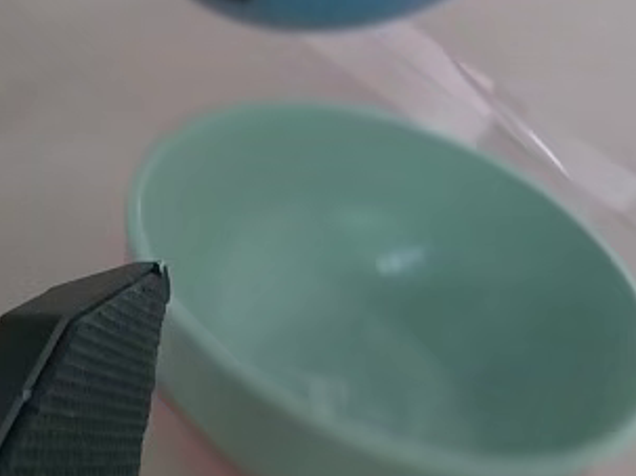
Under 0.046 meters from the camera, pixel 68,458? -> Nope
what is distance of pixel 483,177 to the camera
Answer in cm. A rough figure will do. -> 26 centimeters
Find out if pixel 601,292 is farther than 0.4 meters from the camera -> Nope
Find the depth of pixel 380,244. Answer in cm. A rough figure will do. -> 27 centimeters
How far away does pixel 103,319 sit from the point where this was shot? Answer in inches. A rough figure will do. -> 3 inches
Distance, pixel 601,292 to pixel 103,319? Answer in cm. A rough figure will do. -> 19 centimeters
